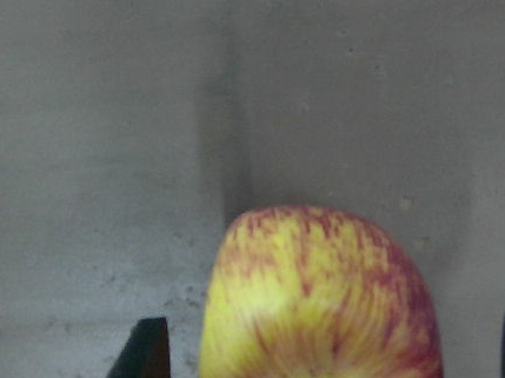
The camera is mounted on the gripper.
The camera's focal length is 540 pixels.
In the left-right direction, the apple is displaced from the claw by 0.6 centimetres to the left.
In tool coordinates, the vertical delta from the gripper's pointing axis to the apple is 2.7 centimetres up.
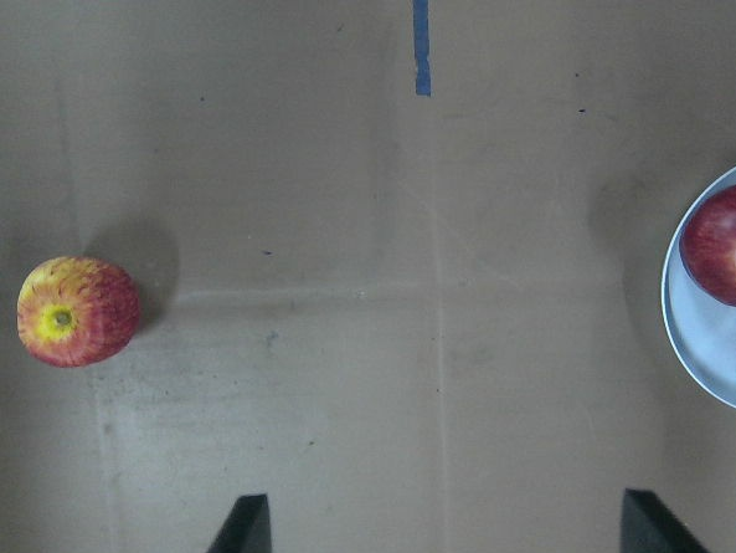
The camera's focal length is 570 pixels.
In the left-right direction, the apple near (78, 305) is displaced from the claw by 20.7 centimetres to the left.
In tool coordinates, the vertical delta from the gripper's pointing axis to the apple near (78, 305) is 3.7 centimetres up.
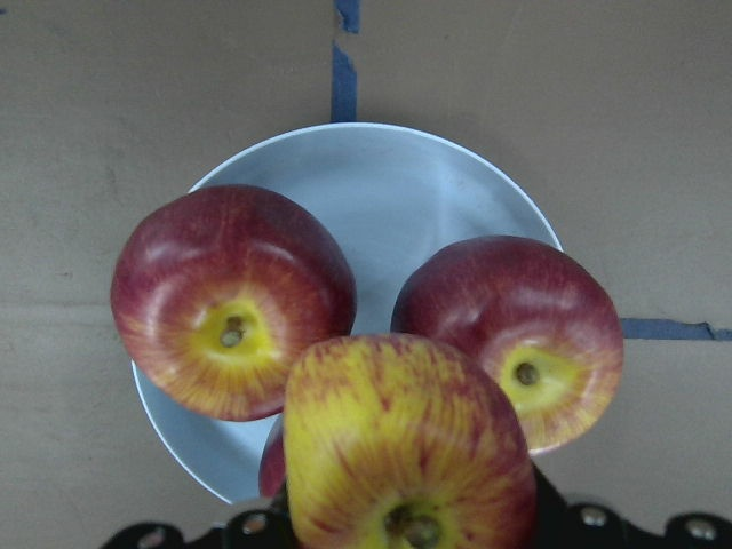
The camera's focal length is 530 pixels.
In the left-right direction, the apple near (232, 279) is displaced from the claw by 5.1 centimetres to the left.
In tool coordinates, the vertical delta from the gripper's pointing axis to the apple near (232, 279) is 5.8 centimetres up.
